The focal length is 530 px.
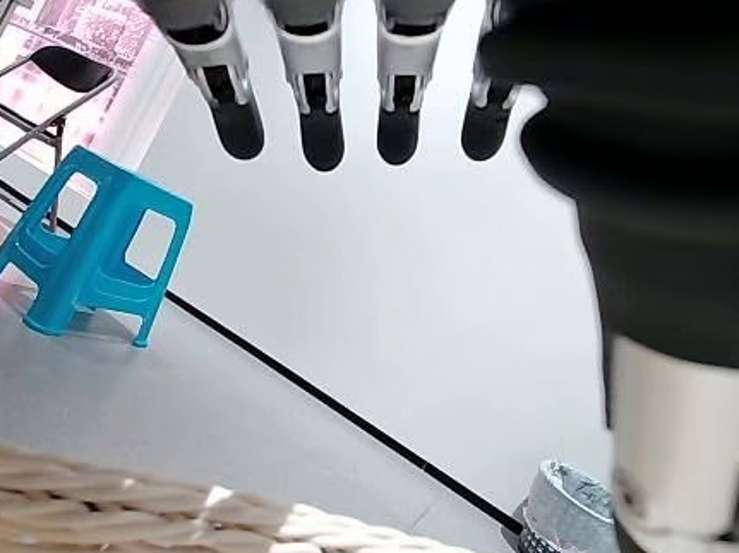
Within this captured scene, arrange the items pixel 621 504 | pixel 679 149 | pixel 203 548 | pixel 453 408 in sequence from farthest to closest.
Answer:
1. pixel 453 408
2. pixel 203 548
3. pixel 621 504
4. pixel 679 149

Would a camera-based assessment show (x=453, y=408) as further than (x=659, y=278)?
Yes

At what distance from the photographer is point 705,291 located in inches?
2.53

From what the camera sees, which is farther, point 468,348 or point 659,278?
point 468,348

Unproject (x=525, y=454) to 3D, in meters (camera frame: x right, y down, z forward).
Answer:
(0.477, 0.551, 1.670)

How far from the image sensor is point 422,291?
181.6 cm

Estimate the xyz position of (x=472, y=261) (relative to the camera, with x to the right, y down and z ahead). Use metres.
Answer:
(0.330, -0.048, 1.773)

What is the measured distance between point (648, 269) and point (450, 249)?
1.75 m

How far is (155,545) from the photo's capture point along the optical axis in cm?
12.6

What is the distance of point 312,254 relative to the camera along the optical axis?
195.4 cm

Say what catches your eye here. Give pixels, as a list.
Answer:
- stool (86,245)

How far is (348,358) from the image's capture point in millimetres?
1873

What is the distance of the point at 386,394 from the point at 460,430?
26.6cm

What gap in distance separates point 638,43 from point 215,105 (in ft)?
0.41

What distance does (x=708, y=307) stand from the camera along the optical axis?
0.07 metres

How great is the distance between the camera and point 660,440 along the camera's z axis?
0.08 meters

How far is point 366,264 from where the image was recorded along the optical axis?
1885mm

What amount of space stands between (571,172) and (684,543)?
0.06 meters
